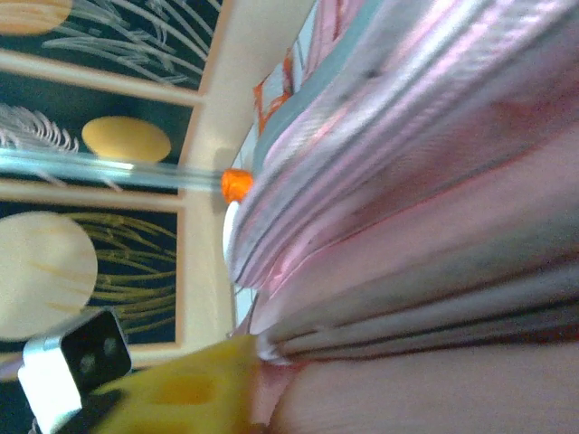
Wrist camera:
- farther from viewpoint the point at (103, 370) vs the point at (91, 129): The point at (91, 129)
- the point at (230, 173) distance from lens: 66.6 centimetres
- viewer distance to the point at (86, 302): 71.7 centimetres
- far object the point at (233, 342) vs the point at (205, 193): The point at (205, 193)
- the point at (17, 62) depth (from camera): 57.8 centimetres
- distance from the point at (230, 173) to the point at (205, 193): 28.4 centimetres
